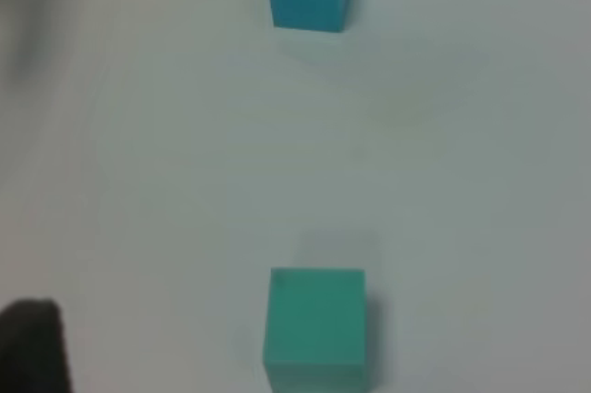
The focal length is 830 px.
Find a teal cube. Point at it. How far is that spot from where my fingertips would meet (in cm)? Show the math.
Where the fingertips would meet: pixel (335, 327), depth ≈ 12.0 cm
Teal cube: pixel (316, 323), depth ≈ 31.5 cm
Forward = object depth - fingertip depth = 31.5 - 12.0 = 19.5 cm
Right of the fingertips ≈ -0.3 cm
Down from the fingertips ≈ 4.7 cm
Total distance = √(forward² + right² + down²) = √(19.5² + (-0.3)² + 4.7²) = 20.1 cm
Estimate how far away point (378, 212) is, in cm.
38.5
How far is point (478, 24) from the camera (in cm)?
46.0
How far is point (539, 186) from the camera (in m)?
0.394
